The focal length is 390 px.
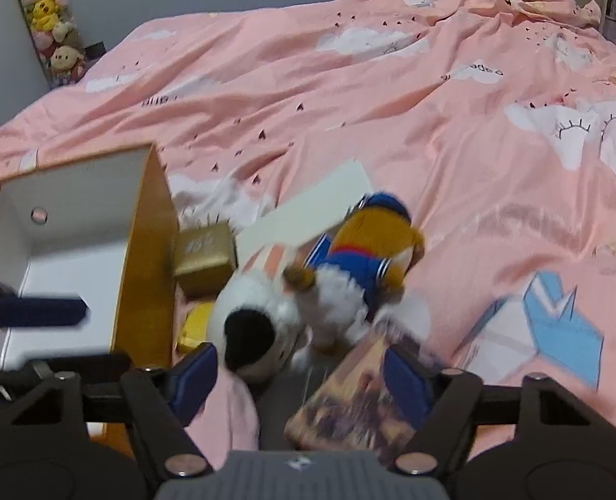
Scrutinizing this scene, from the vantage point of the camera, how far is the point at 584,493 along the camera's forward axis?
41 mm

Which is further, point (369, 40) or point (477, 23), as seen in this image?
point (477, 23)

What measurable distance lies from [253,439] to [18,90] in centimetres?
227.3

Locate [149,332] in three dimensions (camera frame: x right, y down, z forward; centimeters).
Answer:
(-13.2, 6.8, 30.0)

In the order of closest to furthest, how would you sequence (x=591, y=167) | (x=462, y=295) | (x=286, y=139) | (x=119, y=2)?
(x=462, y=295) < (x=591, y=167) < (x=286, y=139) < (x=119, y=2)

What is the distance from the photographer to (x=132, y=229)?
0.294 m

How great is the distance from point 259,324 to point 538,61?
76.5 centimetres

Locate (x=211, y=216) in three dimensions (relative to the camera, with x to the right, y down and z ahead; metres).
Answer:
(-0.109, -0.038, 0.432)

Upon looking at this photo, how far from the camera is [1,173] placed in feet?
1.772

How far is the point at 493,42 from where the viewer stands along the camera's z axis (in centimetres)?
72.8

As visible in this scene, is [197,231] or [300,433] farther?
[197,231]

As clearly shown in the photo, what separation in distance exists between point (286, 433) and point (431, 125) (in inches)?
14.08

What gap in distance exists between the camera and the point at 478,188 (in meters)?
0.304

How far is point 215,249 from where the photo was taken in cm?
37.1

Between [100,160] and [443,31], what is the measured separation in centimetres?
77.7

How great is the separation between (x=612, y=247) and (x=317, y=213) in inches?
10.00

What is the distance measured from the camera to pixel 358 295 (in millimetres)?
245

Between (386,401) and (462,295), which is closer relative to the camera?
(386,401)

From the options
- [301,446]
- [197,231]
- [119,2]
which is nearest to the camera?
[301,446]

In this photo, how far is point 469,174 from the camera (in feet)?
1.052

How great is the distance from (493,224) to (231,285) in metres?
0.200

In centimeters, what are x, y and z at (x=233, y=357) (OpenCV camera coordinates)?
(-5.2, 7.5, 26.2)

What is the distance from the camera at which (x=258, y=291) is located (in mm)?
279
